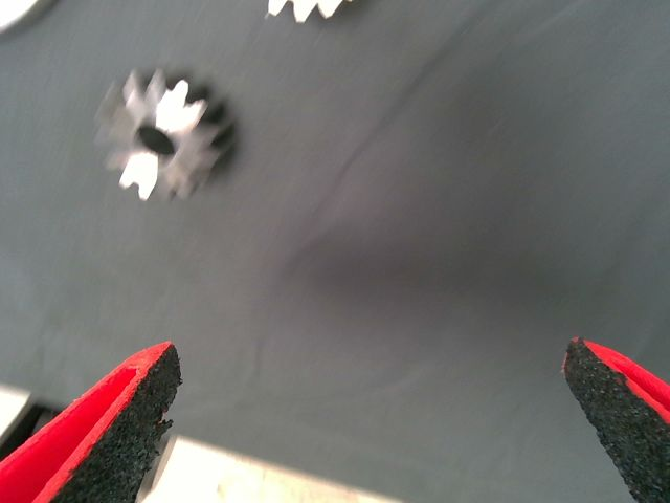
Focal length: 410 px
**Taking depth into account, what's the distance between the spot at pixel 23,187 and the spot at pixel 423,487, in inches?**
11.4

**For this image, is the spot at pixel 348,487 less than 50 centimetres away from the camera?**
yes

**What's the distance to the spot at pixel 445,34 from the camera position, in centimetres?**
13.8

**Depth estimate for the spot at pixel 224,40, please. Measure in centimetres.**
14.3

